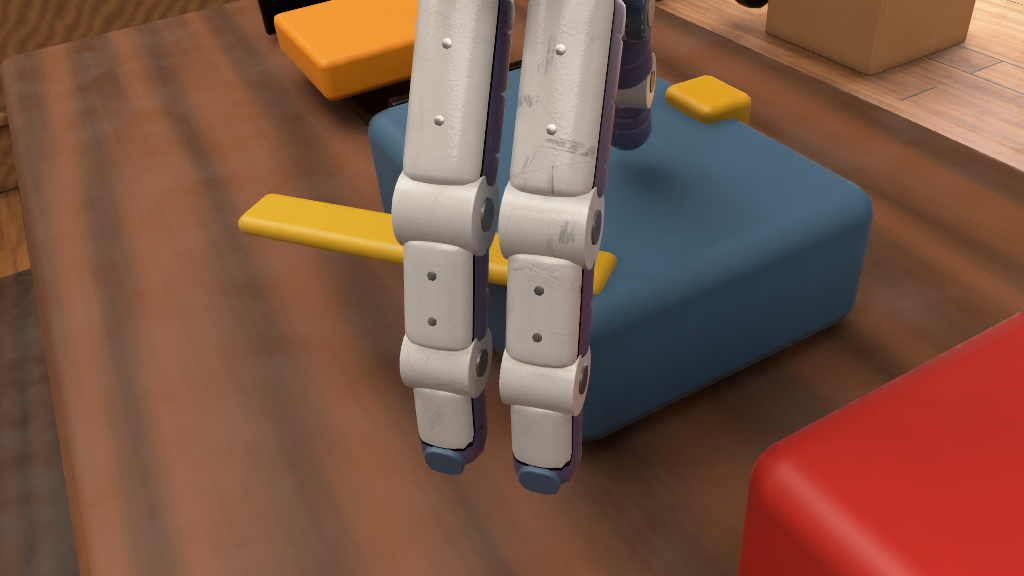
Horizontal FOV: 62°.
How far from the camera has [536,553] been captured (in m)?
0.268

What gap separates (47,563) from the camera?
73.7 centimetres

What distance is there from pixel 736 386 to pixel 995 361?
11.8 cm

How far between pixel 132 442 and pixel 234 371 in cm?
4.7

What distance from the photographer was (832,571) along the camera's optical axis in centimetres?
17.6

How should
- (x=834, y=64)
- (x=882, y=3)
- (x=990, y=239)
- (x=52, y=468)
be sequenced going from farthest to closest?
1. (x=834, y=64)
2. (x=882, y=3)
3. (x=52, y=468)
4. (x=990, y=239)

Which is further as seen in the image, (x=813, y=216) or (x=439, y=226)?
(x=813, y=216)

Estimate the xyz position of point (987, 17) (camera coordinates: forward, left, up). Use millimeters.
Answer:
(2595, -1441, 820)

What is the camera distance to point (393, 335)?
35.7cm

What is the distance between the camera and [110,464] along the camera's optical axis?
31.2 centimetres

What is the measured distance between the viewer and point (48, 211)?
463 millimetres

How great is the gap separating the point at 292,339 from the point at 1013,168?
353 millimetres

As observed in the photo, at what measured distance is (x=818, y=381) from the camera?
0.316 m

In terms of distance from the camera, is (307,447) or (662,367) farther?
(307,447)

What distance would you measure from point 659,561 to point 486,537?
5.5 cm

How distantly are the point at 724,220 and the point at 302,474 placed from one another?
17.1 centimetres

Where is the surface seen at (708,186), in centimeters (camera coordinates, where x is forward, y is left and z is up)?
(30.7, -7.0, 3.6)

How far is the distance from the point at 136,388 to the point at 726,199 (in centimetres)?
24.1

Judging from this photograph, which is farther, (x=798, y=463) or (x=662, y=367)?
(x=662, y=367)

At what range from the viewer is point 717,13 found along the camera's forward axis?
9.177ft

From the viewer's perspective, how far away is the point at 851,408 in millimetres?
200

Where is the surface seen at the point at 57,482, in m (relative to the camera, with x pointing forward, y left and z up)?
(0.810, 0.430, -0.184)

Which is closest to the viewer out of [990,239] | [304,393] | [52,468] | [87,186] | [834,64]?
[304,393]
